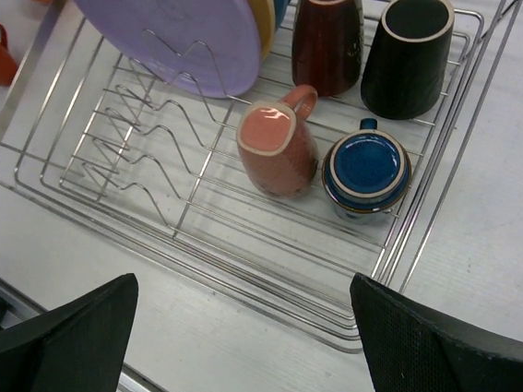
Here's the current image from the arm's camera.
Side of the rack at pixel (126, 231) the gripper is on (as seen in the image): right
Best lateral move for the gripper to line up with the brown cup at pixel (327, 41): right.
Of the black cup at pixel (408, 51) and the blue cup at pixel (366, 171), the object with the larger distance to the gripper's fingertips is the black cup.
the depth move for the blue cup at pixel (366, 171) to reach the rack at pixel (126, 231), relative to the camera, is farther
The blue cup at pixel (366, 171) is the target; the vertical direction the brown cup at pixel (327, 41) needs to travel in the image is down.
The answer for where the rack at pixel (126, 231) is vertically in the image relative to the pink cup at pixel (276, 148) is down.
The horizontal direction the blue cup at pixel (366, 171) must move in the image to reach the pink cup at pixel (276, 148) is left.
